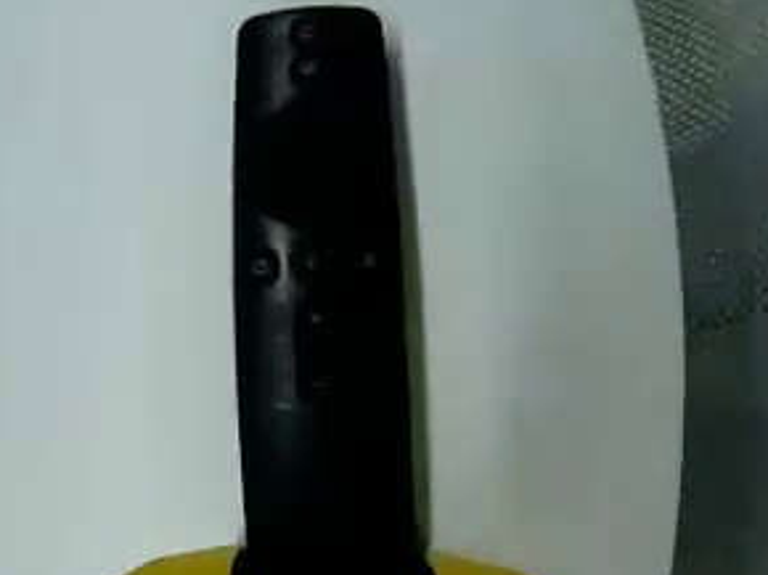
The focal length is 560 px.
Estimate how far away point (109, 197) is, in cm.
13.9
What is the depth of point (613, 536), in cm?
12.1
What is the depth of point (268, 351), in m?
0.114
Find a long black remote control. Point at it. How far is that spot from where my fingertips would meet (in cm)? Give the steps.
Where the fingertips would meet: at (330, 491), depth ≈ 12.4 cm
Long black remote control: at (321, 306), depth ≈ 11.5 cm
Ahead = object depth − fingertip depth = 11.5 − 12.4 = -0.9 cm
Right of the fingertips ≈ -0.2 cm
Down from the fingertips ≈ -4.4 cm
Distance = √(ahead² + right² + down²) = √((-0.9)² + (-0.2)² + (-4.4)²) = 4.5 cm
